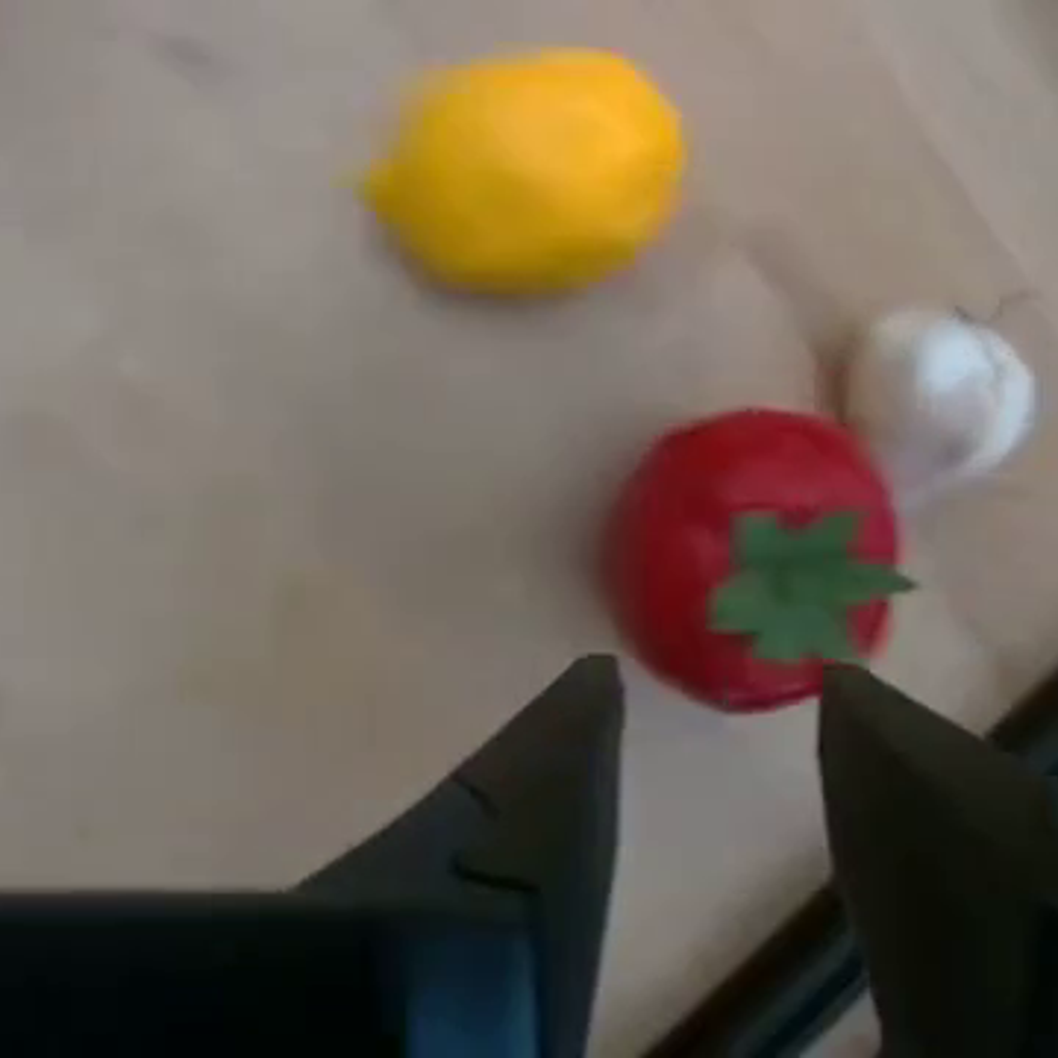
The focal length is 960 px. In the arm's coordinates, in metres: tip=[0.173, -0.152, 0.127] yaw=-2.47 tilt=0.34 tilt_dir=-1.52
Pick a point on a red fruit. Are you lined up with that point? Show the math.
Red fruit: pixel (747, 556)
Spot straight below the gripper: (575, 563)
Gap right in the picture ~ 0.026 m
Gap up in the picture ~ 0.007 m
Picture right, in the arm's axes = (cos(yaw), sin(yaw)) = (cos(-2.47), sin(-2.47)) = (-0.783, -0.622)
Picture up, in the arm's axes = (-sin(yaw), cos(yaw)) = (0.622, -0.783)
Move = gap right * picture right + gap up * picture up = 0.026 * (-0.783, -0.622) + 0.007 * (0.622, -0.783) = (-0.016, -0.022) m
Target = tip + move = (0.173, -0.152) + (-0.016, -0.022) = (0.157, -0.174) m
Length of the move = sqrt((-0.016)**2 + (-0.022)**2) = 0.027 m
Lined up (within 0.02 m)? 0.027 >= 0.02, so no
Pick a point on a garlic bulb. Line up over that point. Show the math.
Garlic bulb: pixel (938, 380)
Spot straight below the gripper: (575, 563)
Gap right in the picture ~ 0.079 m
Gap up in the picture ~ 0.045 m
Picture right, in the arm's axes = (cos(yaw), sin(yaw)) = (cos(-2.47), sin(-2.47)) = (-0.783, -0.622)
Picture up, in the arm's axes = (-sin(yaw), cos(yaw)) = (0.622, -0.783)
Move = gap right * picture right + gap up * picture up = 0.079 * (-0.783, -0.622) + 0.045 * (0.622, -0.783) = (-0.034, -0.084) m
Target = tip + move = (0.173, -0.152) + (-0.034, -0.084) = (0.139, -0.236) m
Length of the move = sqrt((-0.034)**2 + (-0.084)**2) = 0.091 m
Already lined up (within 0.02 m)? 0.091 >= 0.02, so no
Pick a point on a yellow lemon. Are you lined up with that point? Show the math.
Yellow lemon: pixel (527, 177)
Spot straight below the gripper: (575, 563)
Gap right in the picture ~ -0.016 m
Gap up in the picture ~ 0.080 m
Picture right, in the arm's axes = (cos(yaw), sin(yaw)) = (cos(-2.47), sin(-2.47)) = (-0.783, -0.622)
Picture up, in the arm's axes = (-sin(yaw), cos(yaw)) = (0.622, -0.783)
Move = gap right * picture right + gap up * picture up = -0.016 * (-0.783, -0.622) + 0.080 * (0.622, -0.783) = (0.062, -0.053) m
Target = tip + move = (0.173, -0.152) + (0.062, -0.053) = (0.235, -0.205) m
Length of the move = sqrt(0.062**2 + (-0.053)**2) = 0.082 m
Lined up (within 0.02 m)? 0.082 >= 0.02, so no
